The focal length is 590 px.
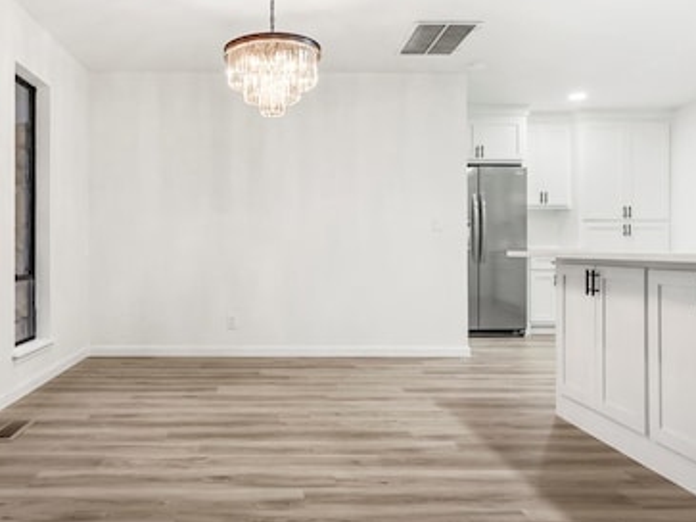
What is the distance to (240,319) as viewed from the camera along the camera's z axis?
219 inches

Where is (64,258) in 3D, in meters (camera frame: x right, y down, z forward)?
(-2.41, -0.03, 4.70)

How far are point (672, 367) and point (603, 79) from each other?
439 cm

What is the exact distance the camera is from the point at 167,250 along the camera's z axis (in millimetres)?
5476

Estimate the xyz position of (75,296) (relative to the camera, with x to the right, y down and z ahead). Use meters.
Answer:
(-2.43, 0.32, 4.95)

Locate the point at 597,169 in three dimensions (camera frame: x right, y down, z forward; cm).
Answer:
(297, -111, 760)

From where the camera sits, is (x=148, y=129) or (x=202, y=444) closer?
(x=202, y=444)

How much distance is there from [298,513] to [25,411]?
2.21m

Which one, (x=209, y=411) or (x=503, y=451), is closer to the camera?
(x=503, y=451)

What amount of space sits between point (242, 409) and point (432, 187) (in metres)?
3.08

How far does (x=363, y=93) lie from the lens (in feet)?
18.8

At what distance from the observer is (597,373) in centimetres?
327

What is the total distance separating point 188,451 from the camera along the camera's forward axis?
2.83 metres

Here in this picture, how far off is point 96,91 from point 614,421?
4.99 m

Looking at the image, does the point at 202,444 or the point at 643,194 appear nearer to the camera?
the point at 202,444

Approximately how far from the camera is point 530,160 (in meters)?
7.61

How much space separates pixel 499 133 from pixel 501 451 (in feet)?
16.1

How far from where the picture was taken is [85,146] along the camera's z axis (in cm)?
523

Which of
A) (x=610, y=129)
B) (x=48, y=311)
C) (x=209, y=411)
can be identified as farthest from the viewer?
(x=610, y=129)

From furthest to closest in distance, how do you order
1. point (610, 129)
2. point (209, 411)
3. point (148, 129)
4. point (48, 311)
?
point (610, 129), point (148, 129), point (48, 311), point (209, 411)

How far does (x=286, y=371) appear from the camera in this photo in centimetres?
488

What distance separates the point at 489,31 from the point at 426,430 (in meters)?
3.12

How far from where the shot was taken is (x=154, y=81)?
5435 mm
